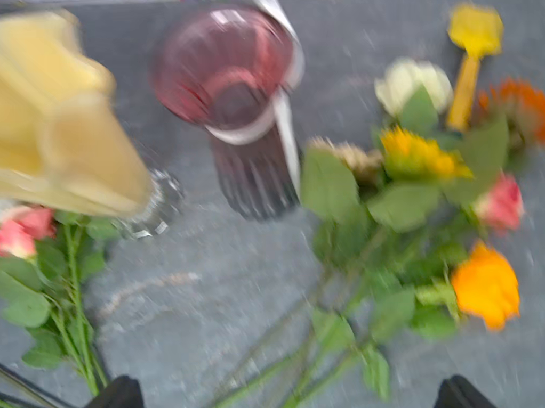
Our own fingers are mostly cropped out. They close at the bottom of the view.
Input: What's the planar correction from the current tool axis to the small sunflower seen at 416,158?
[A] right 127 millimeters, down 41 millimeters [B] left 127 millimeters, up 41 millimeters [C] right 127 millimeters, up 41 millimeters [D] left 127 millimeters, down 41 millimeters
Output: [A] right 127 millimeters, down 41 millimeters
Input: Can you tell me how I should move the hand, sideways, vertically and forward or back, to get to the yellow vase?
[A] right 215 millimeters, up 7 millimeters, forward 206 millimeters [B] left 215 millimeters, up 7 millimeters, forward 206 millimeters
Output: [B] left 215 millimeters, up 7 millimeters, forward 206 millimeters
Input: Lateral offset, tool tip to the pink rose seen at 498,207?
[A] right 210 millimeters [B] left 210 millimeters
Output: [A] right 210 millimeters
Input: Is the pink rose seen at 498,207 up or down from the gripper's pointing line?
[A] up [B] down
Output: [B] down
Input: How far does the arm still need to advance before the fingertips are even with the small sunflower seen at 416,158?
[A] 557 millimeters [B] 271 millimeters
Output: [B] 271 millimeters
